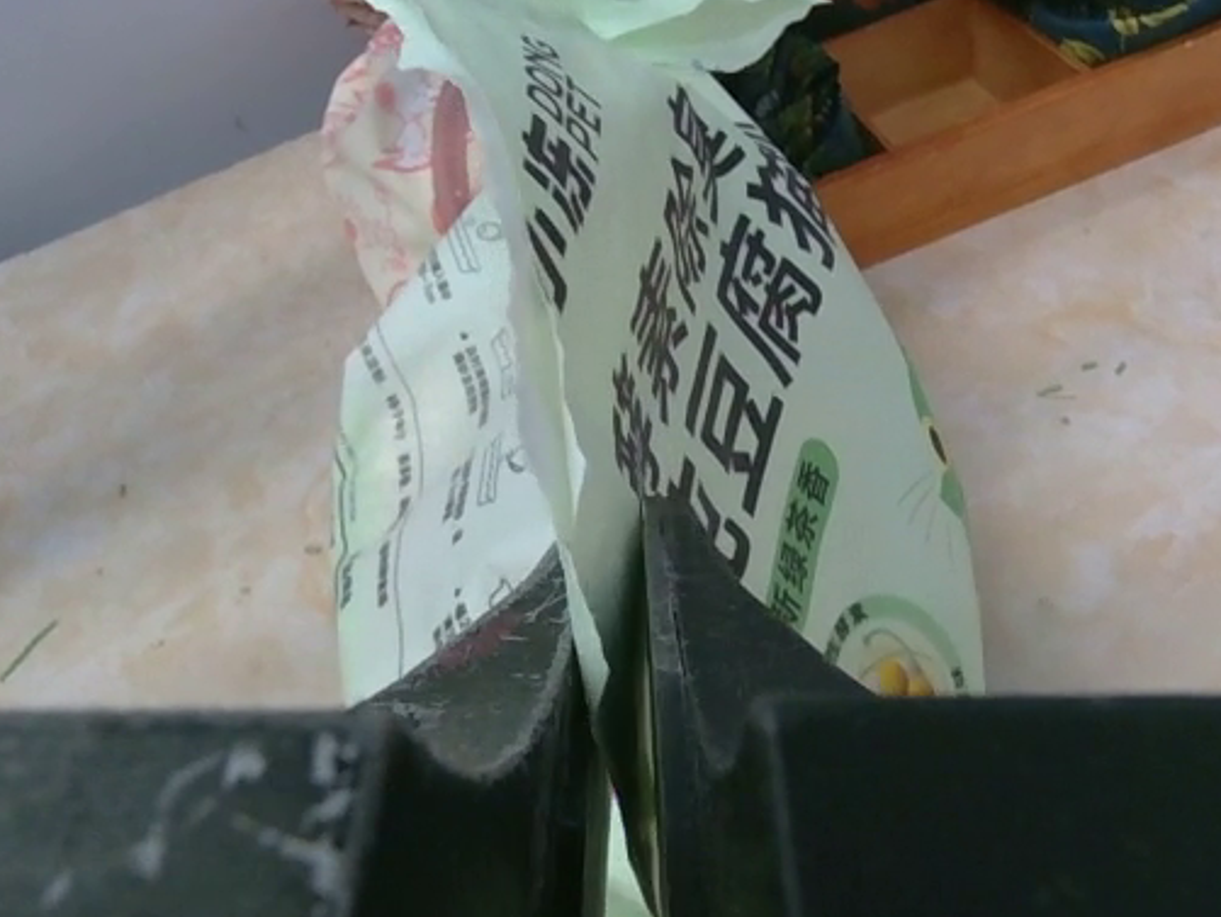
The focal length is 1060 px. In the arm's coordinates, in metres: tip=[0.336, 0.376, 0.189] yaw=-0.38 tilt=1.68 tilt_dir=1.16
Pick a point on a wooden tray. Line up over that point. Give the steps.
Wooden tray: pixel (998, 120)
Where the gripper would land: (638, 516)
Gap right in the picture ~ 0.115 m
Gap up in the picture ~ 0.262 m
Picture right, in the arm's axes = (cos(yaw), sin(yaw)) = (cos(-0.38), sin(-0.38)) = (0.929, -0.371)
Picture up, in the arm's axes = (-sin(yaw), cos(yaw)) = (0.371, 0.929)
Move = gap right * picture right + gap up * picture up = 0.115 * (0.929, -0.371) + 0.262 * (0.371, 0.929) = (0.204, 0.201) m
New position = tip + move = (0.336, 0.376) + (0.204, 0.201) = (0.540, 0.577) m
Distance to move = sqrt(0.204**2 + 0.201**2) = 0.286 m
Already lined up (within 0.02 m)? 0.286 >= 0.02, so no
